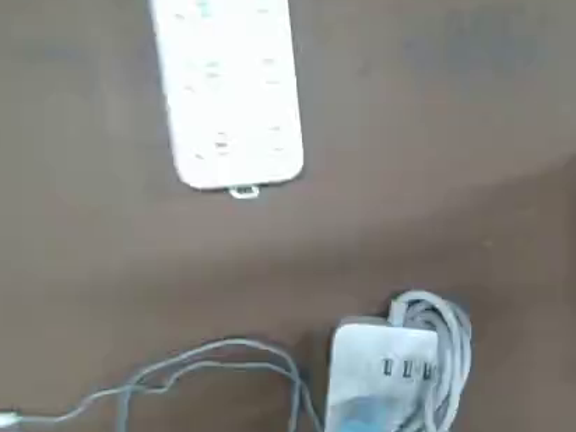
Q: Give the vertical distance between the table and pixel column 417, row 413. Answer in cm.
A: roughly 4.8 cm
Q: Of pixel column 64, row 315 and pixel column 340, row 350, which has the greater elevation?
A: pixel column 340, row 350
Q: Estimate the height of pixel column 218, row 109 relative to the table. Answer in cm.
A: roughly 2.3 cm
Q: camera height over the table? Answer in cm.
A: roughly 38.6 cm
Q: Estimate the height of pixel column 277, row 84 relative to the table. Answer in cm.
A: roughly 2.3 cm
